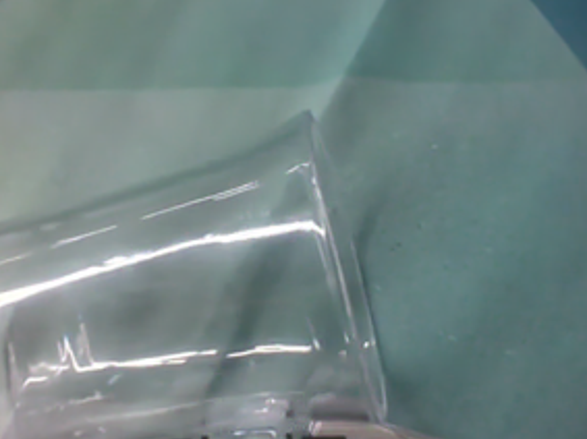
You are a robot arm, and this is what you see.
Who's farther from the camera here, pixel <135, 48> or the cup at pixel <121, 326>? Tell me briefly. Pixel <135, 48>.
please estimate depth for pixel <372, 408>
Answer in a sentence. Pixel <372, 408> sits about 29.7 centimeters away.
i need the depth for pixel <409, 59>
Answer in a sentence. That's 33.9 centimeters.
